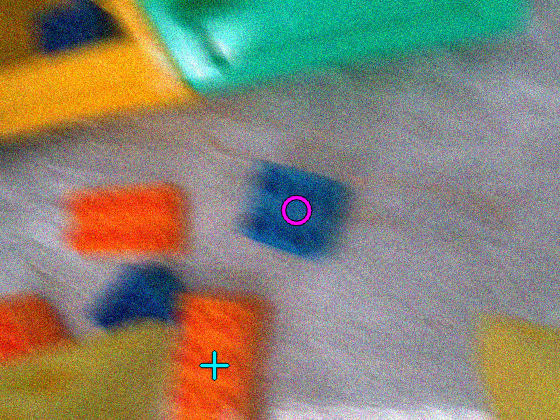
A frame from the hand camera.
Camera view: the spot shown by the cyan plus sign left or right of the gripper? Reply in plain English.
Left, I think.
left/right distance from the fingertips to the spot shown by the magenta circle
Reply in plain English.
Roughly 1.0cm to the left for the spot shown by the magenta circle.
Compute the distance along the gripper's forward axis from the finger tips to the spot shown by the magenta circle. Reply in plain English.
Close to 6.3cm.
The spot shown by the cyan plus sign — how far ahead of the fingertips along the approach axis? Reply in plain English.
Approximately 4.0cm.
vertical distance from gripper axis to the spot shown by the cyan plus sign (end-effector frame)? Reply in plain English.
Roughly 5.7cm down.
